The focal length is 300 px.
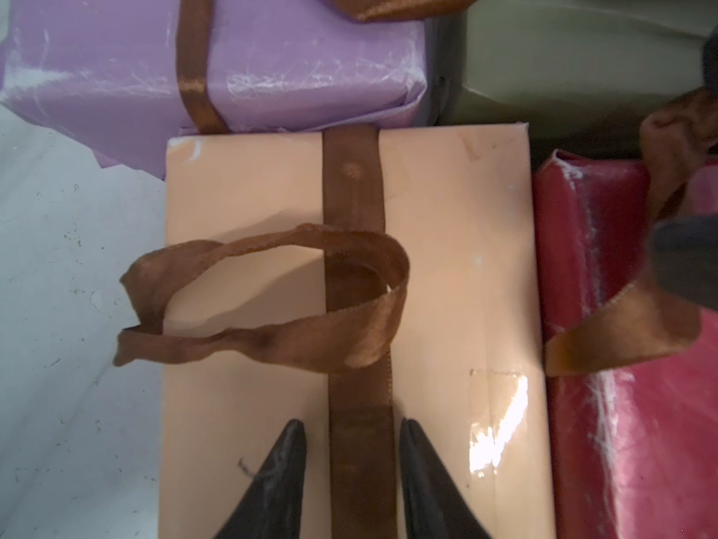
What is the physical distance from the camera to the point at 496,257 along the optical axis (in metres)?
0.099

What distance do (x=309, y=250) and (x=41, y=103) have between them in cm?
9.5

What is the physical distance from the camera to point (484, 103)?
10.9cm

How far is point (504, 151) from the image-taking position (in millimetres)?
103

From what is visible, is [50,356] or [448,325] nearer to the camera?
[448,325]

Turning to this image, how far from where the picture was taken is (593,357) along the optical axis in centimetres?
8.3

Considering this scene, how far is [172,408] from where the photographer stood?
0.317 ft

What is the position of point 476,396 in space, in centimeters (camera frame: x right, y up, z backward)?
(3.7, -3.8, -9.7)

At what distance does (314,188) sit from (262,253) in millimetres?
27

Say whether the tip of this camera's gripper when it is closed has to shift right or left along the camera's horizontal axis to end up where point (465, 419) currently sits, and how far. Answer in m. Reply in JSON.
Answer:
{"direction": "right", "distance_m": 0.034}

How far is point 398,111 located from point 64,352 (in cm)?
20.3

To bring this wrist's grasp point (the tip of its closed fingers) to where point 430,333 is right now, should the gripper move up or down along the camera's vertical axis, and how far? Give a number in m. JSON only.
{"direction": "up", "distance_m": 0.030}

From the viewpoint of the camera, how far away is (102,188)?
0.553 ft

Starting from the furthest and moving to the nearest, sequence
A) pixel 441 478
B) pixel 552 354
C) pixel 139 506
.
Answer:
pixel 139 506 → pixel 552 354 → pixel 441 478

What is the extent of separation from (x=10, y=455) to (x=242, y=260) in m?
0.181

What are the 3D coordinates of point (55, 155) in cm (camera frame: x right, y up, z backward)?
(-17.2, 6.1, -17.0)

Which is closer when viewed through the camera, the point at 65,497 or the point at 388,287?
the point at 388,287

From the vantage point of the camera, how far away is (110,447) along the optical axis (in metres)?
0.158

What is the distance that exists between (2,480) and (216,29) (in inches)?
9.12

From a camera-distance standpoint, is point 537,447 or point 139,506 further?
point 139,506

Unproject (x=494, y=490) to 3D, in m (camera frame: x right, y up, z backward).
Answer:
(0.042, -0.064, -0.095)

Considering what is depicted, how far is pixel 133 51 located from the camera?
9.1cm

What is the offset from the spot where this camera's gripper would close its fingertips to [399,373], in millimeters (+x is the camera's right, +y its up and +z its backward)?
(13, 18, -1)

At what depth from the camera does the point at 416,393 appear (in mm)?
96

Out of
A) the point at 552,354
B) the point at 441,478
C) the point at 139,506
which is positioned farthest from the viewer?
the point at 139,506

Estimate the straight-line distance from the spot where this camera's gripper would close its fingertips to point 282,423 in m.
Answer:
0.024
